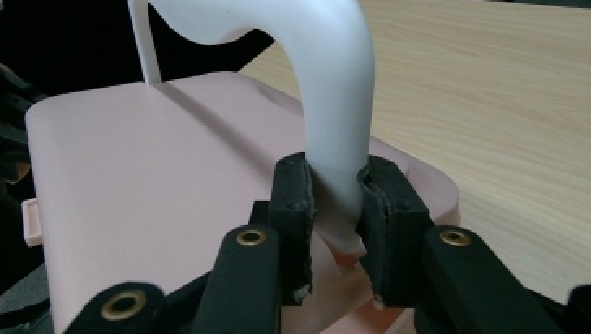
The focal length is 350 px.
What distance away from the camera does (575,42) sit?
1.222 ft

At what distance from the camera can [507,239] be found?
0.274 meters

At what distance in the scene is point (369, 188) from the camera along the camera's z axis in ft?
0.289

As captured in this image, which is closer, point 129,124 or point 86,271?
point 86,271

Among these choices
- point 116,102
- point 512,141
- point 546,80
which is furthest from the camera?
point 546,80

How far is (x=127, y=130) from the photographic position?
0.678ft

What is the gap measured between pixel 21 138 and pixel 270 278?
0.778 ft

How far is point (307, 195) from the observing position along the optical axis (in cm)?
8.2

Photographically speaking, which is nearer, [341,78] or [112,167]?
[341,78]

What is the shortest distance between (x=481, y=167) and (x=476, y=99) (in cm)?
9.4

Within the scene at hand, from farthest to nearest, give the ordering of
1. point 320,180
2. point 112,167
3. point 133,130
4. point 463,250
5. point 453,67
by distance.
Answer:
point 453,67, point 133,130, point 112,167, point 320,180, point 463,250

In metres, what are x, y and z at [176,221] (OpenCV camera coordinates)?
(-0.046, 0.021, 0.139)

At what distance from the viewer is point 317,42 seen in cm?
8.0

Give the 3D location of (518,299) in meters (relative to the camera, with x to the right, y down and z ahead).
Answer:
(0.035, 0.021, 0.054)

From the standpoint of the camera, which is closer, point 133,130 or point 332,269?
point 332,269

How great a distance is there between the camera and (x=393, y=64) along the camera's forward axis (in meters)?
0.465

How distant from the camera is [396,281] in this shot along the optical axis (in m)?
0.079

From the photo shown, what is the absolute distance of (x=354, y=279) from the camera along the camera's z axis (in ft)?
0.370

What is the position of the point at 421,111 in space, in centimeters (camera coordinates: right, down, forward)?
(14.2, -6.3, 39.4)

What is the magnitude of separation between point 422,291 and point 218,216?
0.089m

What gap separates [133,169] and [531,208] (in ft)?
0.962

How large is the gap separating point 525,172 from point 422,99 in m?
0.141
